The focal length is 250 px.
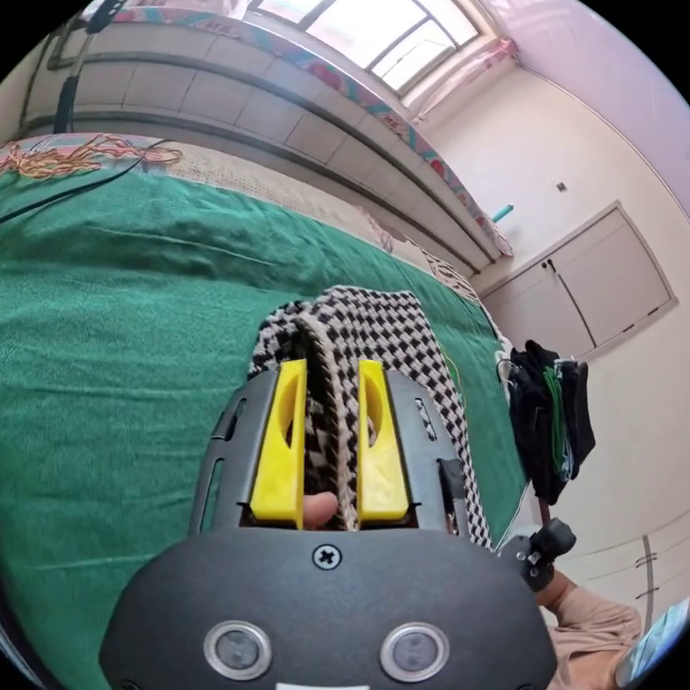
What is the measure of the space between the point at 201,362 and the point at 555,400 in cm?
116.3

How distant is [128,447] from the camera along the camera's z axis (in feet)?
0.550

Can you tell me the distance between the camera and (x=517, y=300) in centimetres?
258.5

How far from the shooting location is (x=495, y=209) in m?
2.646

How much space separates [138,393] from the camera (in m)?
0.197

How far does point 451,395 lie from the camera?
405 mm

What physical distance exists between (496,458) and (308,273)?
762 millimetres

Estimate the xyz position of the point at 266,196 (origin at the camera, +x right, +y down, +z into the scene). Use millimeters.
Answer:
(-187, -365, 531)

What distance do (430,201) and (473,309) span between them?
101.9 cm

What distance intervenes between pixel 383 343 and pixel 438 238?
211.4cm

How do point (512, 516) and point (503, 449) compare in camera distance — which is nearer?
point (512, 516)

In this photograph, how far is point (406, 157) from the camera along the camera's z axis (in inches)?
48.77

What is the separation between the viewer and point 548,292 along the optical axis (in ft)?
7.561

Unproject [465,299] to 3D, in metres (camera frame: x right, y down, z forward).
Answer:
(0.589, -0.230, 1.134)

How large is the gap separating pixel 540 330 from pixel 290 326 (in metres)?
3.157

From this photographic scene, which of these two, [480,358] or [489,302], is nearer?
[480,358]

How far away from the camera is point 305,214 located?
0.598m

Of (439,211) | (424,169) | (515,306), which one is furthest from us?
(515,306)

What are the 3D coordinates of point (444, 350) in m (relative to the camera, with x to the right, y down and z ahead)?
(0.297, 0.013, 0.705)

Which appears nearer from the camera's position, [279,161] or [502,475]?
[502,475]

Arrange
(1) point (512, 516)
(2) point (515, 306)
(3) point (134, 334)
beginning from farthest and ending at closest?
1. (2) point (515, 306)
2. (1) point (512, 516)
3. (3) point (134, 334)

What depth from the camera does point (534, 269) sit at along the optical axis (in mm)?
2403

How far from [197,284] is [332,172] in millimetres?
1279
